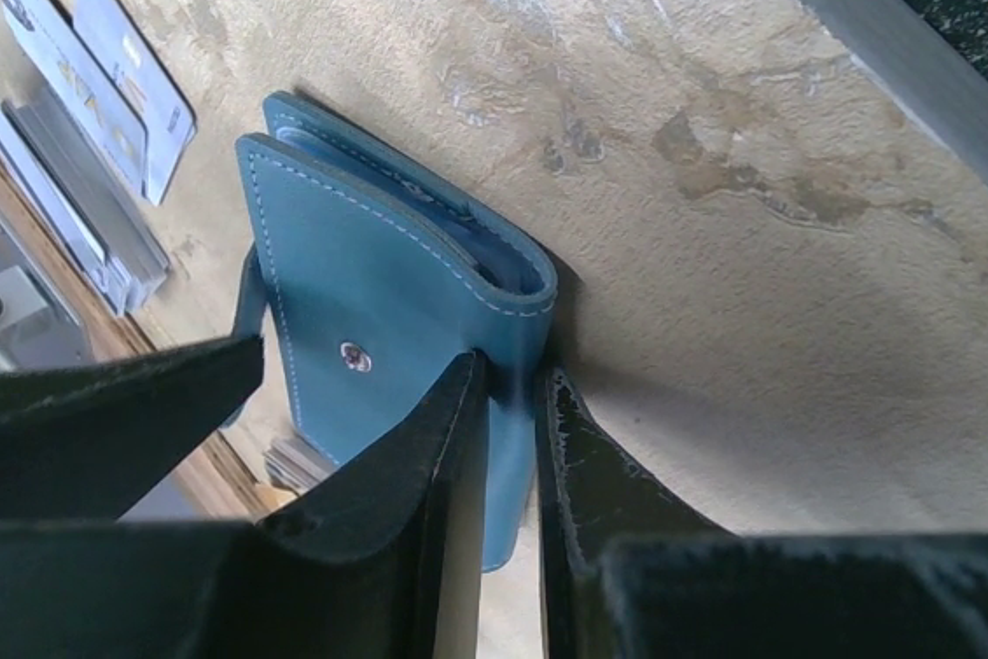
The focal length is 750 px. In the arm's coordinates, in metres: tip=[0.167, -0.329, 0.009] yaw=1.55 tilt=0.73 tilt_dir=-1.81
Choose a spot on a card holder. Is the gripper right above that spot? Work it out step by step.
Card holder: pixel (401, 278)
Spot straight below the gripper: (532, 353)
Offset right in the image ≈ -0.022 m
Offset up in the image ≈ 0.016 m
Image right, in the arm's axes = (cos(yaw), sin(yaw)) = (cos(1.55), sin(1.55)) = (0.021, 1.000)
Image up, in the arm's axes = (-sin(yaw), cos(yaw)) = (-1.000, 0.021)
Move = offset right × image right + offset up × image up = -0.022 × (0.021, 1.000) + 0.016 × (-1.000, 0.021) = (-0.016, -0.022) m
Target = tip + move = (0.167, -0.329) + (-0.016, -0.022) = (0.151, -0.351) m
Distance to move = √((-0.016)² + (-0.022)²) = 0.027 m
Lined up (within 0.02 m)? 0.027 ≥ 0.02, so no
